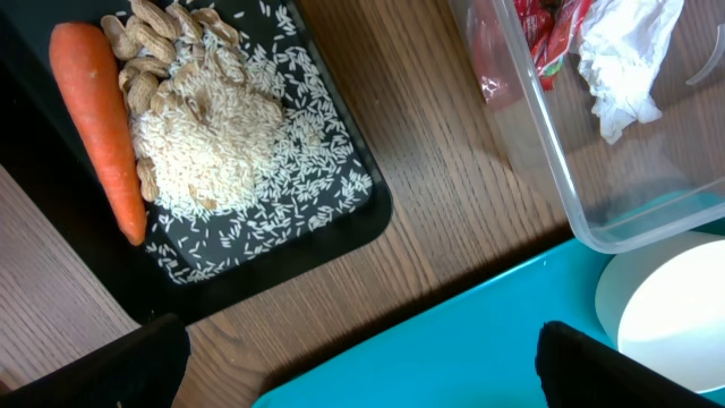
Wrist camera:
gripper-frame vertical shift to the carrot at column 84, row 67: Up: 52 millimetres.
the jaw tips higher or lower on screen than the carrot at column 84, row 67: Lower.
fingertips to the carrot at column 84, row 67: 214 millimetres.
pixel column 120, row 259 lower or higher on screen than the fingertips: Higher.
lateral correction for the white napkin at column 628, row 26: Right.
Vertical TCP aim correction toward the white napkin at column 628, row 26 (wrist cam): Up.
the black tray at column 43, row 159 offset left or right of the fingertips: Left: 197 millimetres.
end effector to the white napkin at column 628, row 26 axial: 156 millimetres.
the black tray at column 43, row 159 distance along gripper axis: 142 millimetres.
